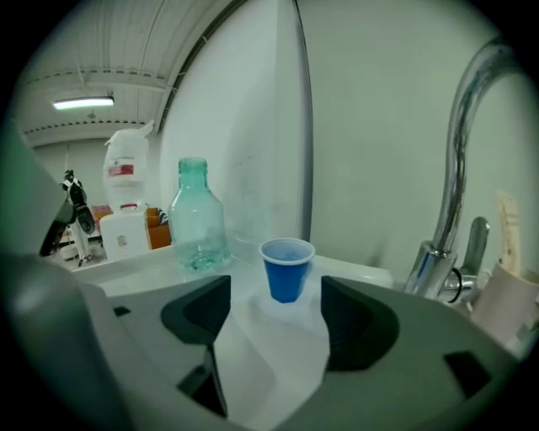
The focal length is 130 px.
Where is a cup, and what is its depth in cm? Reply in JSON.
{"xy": [286, 268], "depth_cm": 14.2}
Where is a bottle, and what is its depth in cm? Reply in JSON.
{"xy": [197, 220], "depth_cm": 22.9}
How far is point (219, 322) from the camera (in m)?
0.06
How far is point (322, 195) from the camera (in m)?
0.33
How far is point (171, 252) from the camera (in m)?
0.29
